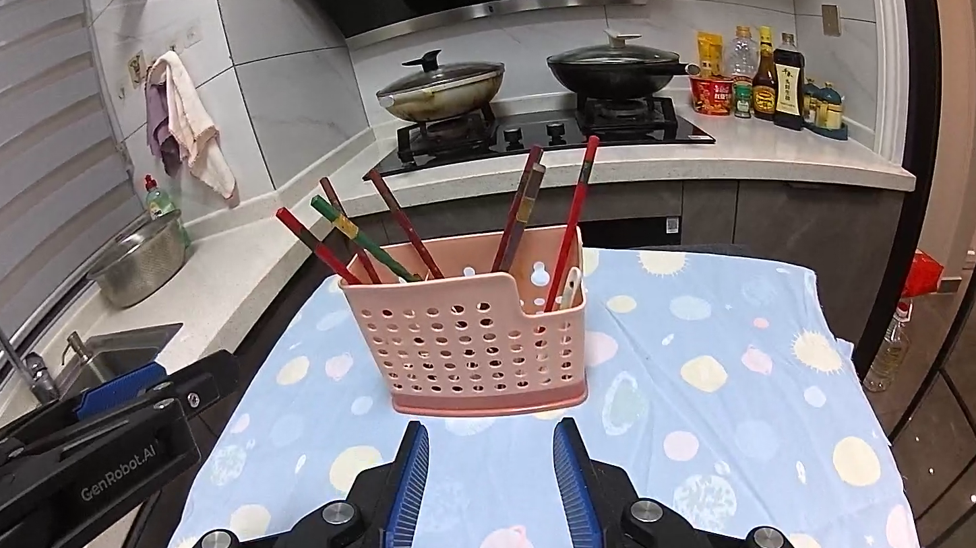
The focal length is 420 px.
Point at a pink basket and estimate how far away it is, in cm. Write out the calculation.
Pixel: (471, 344)
Opposite edges: (365, 339), (583, 313)
Apparent span = √((583 - 365)² + (339 - 313)²) = 220 px
Physical span ≈ 17.8 cm
Distance = focal length × physical span / apparent span = 420 × 17.8 / 220 = 34.0 cm
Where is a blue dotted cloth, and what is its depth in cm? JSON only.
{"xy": [725, 396], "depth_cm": 33.5}
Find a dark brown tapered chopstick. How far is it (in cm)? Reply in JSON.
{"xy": [325, 183], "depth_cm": 32.7}
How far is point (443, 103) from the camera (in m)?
0.828
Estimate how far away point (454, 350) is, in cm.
33.0
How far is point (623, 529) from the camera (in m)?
0.076
